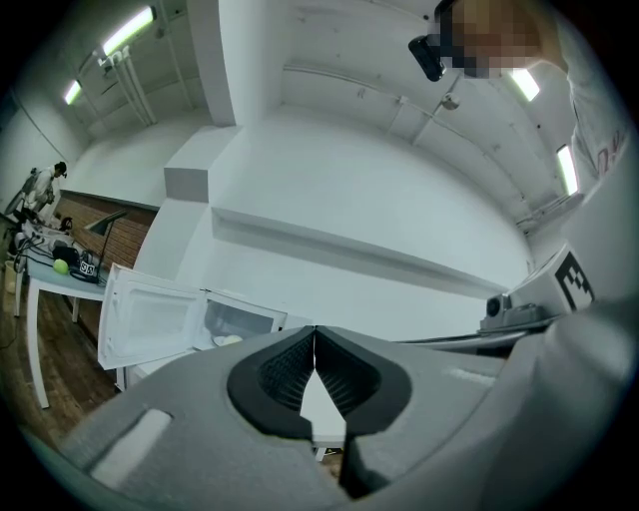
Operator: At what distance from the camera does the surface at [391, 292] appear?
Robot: 98.7 centimetres
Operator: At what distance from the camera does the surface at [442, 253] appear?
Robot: 100.4 centimetres
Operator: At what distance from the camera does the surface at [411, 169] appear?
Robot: 129.8 centimetres
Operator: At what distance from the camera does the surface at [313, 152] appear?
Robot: 112.0 centimetres
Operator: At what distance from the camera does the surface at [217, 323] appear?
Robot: 64.0 centimetres
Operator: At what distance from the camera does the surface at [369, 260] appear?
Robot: 104.0 centimetres
